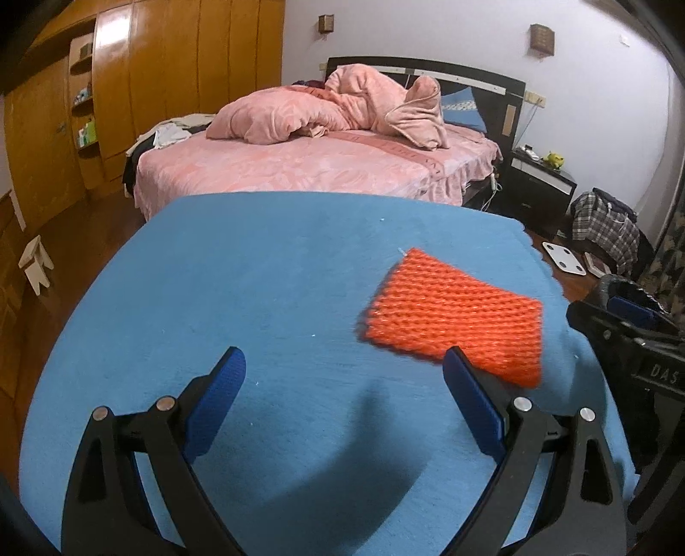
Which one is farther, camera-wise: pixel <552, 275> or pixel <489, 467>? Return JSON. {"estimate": "pixel <552, 275>"}
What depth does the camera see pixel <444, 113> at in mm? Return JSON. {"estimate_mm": 1494}
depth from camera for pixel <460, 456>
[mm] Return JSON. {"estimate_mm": 124}
